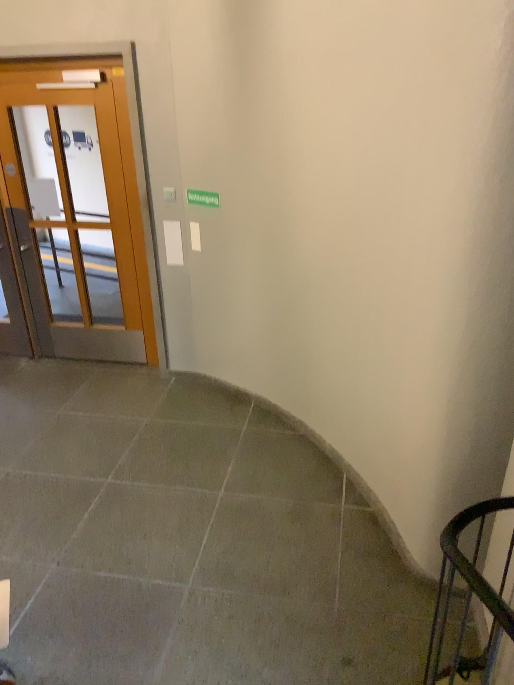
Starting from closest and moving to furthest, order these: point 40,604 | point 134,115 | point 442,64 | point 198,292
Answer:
point 442,64 → point 40,604 → point 134,115 → point 198,292

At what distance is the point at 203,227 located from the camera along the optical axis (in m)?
4.07

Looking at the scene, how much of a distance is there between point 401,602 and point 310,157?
232cm

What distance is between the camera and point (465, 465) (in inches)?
95.4

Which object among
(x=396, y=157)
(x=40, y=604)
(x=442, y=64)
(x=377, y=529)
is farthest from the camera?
(x=377, y=529)

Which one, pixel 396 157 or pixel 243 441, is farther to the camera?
pixel 243 441

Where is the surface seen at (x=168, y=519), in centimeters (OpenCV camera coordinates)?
(-50, 105, 323)

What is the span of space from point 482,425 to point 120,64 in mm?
3201

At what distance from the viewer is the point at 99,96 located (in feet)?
13.2

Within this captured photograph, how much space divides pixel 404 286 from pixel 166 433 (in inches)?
82.9

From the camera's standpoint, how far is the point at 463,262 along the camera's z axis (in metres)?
2.16

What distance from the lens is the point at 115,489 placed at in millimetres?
3459

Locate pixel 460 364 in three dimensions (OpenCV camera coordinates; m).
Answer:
(0.83, 0.12, 2.29)

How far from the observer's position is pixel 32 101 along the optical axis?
4.14 m

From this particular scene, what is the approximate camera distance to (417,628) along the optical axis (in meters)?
2.55

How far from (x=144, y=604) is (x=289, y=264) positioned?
207 cm

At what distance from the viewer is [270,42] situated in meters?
3.17

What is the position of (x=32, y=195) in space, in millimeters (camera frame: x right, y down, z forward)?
(-1761, -1100, 4469)

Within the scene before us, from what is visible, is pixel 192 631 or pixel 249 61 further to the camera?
pixel 249 61

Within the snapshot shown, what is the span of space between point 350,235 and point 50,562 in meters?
2.31

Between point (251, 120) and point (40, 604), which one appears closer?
point (40, 604)

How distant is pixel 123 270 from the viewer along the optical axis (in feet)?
14.8

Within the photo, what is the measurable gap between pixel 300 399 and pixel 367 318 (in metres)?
1.07
